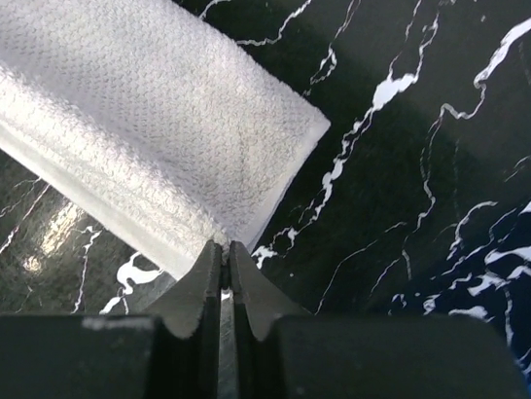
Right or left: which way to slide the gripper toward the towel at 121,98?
Left, as far as I can tell.
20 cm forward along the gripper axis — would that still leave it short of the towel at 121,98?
no
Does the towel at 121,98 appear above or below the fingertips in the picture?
The towel at 121,98 appears above the fingertips in the picture.
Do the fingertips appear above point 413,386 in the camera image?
Yes.
